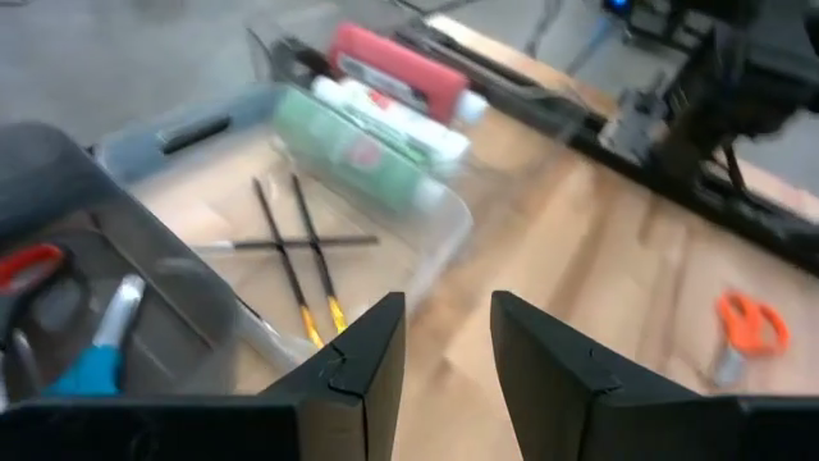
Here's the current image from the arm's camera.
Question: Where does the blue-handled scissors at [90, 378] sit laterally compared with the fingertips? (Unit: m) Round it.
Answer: left by 0.18 m

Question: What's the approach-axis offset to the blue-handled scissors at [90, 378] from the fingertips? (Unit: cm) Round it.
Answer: 8 cm

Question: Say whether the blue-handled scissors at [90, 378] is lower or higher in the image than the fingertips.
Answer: lower

